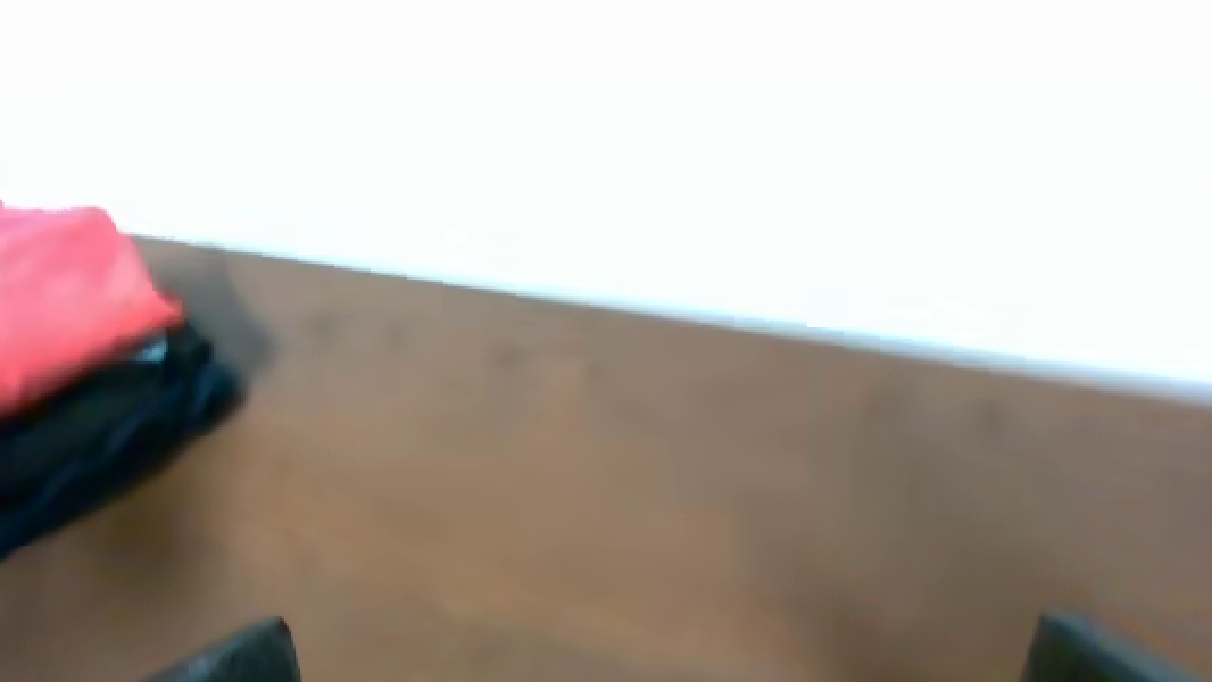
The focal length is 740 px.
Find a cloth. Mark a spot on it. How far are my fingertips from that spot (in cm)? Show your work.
Where the fingertips would meet: at (653, 677), depth ≈ 9.5 cm
Cloth: at (37, 467), depth ≈ 51.7 cm
Forward = object depth - fingertip depth = 51.7 - 9.5 = 42.2 cm
Right of the fingertips ≈ -43.7 cm
Down from the fingertips ≈ 0.8 cm
Total distance = √(forward² + right² + down²) = √(42.2² + (-43.7)² + 0.8²) = 60.8 cm
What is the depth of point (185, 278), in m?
0.789
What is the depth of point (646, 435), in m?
0.600
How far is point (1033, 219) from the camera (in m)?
0.557
